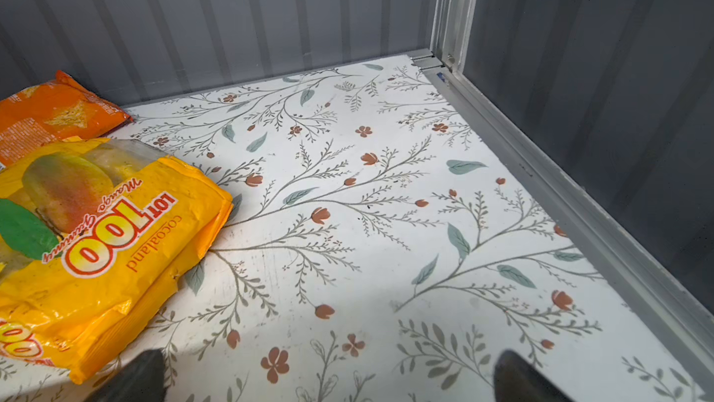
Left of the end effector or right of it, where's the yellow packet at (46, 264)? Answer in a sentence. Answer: It's left for the yellow packet at (46, 264).
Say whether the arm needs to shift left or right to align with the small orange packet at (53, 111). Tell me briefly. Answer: Left, as far as I can tell.
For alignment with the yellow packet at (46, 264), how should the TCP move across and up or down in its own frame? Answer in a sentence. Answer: Move 152 mm left and 35 mm down.
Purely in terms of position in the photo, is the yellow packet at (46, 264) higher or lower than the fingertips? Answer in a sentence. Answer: In the photo, the yellow packet at (46, 264) appears higher than the fingertips.
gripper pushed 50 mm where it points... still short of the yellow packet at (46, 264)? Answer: yep
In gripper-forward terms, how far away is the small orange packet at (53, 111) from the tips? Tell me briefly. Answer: The small orange packet at (53, 111): 281 mm.
